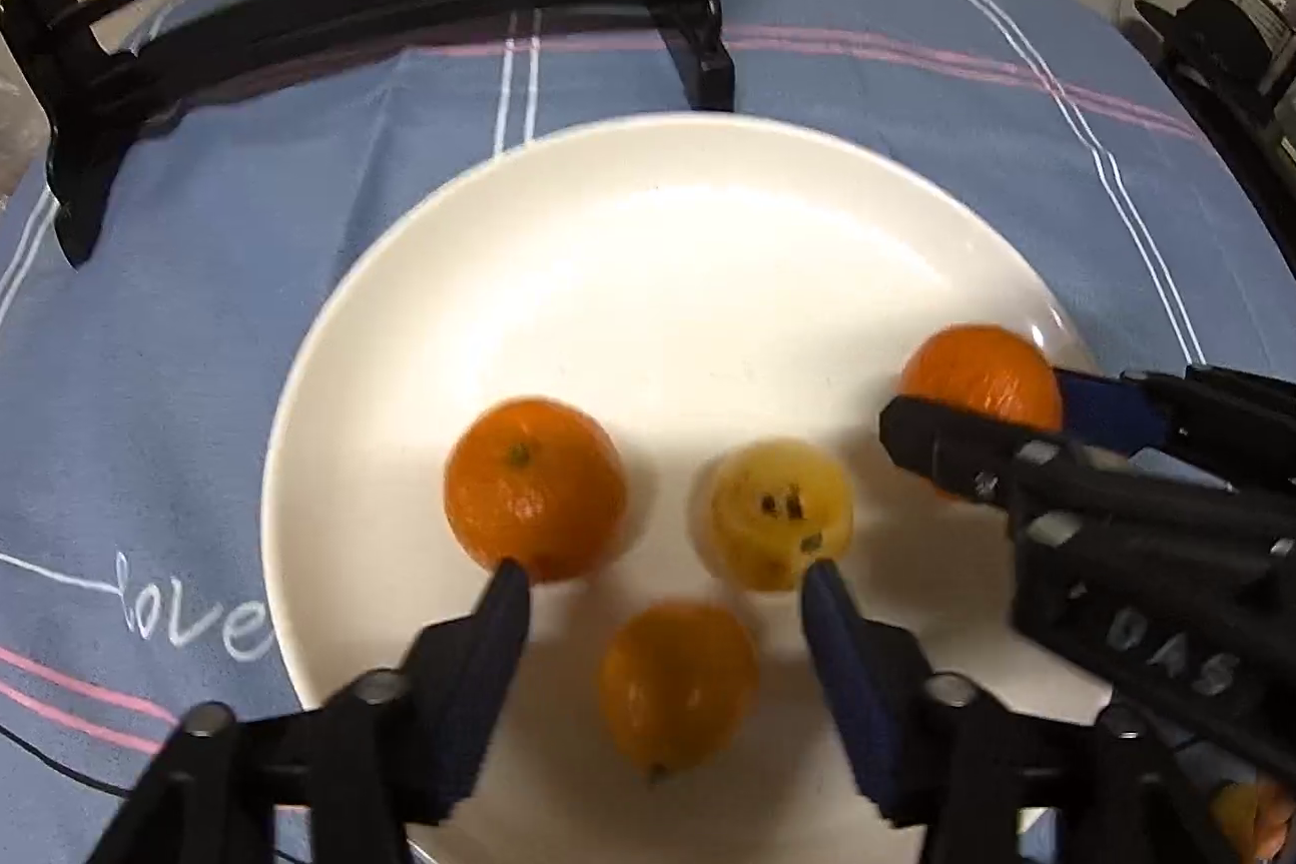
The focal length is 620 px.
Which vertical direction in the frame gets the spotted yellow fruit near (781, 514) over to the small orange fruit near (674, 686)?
down
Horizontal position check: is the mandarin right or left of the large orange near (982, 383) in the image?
left
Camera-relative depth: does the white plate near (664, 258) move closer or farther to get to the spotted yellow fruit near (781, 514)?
closer
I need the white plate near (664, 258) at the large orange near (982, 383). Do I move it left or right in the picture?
right
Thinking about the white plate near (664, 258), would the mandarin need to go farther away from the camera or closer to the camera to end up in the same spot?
farther
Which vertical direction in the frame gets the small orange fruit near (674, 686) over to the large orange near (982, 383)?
up
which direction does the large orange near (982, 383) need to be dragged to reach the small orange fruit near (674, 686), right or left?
left
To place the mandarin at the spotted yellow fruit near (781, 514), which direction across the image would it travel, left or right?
right
